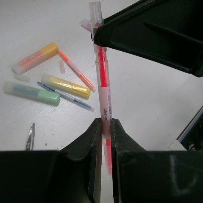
Q1. So is the table @ [156, 105] further from the camera than 100 centimeters, would you say?
(A) No
(B) Yes
A1. A

Q2. So is the green marker @ [31, 93] further from the camera than 20 centimeters, would you say?
(A) No
(B) Yes
A2. B

Q3. So is the yellow marker @ [65, 85] further from the camera than 19 centimeters, would you say?
(A) Yes
(B) No
A3. A

Q4. So is the red-cored pen @ [104, 84] further from the camera than 30 centimeters, would you say?
(A) Yes
(B) No
A4. B

Q5. So is the spot at pixel [75, 62] further from the camera than 30 centimeters, would you say?
(A) No
(B) Yes
A5. B

Q6. So is the spot at pixel [134, 74] further from the camera than 100 centimeters, would you say?
(A) No
(B) Yes
A6. A

Q7. Give me the difference in range between the spot at pixel [55, 21] and the spot at pixel [110, 29], the first being farther.
(A) 35.8 centimeters
(B) 58.5 centimeters
A7. A

Q8. The spot at pixel [68, 23] is how far from the camera?
(A) 47.9 centimeters
(B) 91.8 centimeters
A8. A

